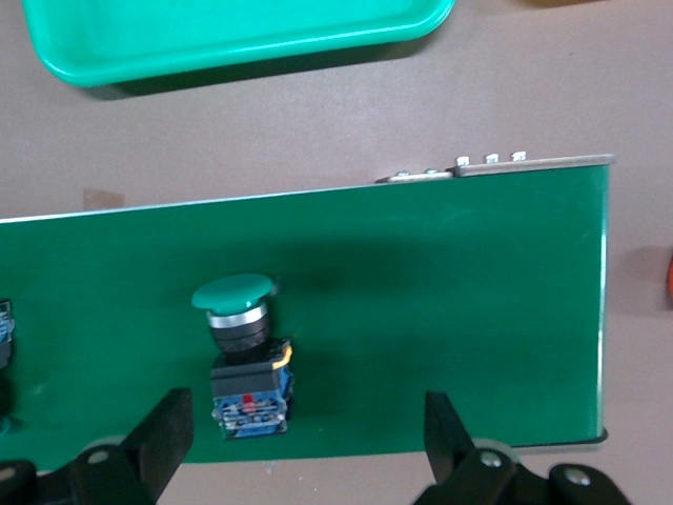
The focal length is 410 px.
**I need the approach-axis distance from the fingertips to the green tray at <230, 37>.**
Along the gripper's pointing direction, the green tray at <230, 37> lies ahead of the fingertips by 0.116 metres.

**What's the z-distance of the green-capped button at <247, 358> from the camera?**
The camera sees the green-capped button at <247, 358> at a depth of 0.195 metres.

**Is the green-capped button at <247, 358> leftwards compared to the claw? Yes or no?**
yes

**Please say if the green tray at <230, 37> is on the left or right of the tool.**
Horizontally, the green tray at <230, 37> is offset from the gripper to the left.

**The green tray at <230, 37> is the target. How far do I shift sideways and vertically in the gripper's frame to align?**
The in-plane displacement from the gripper axis to the green tray at <230, 37> amounts to 0.057 metres left and 0.186 metres up.

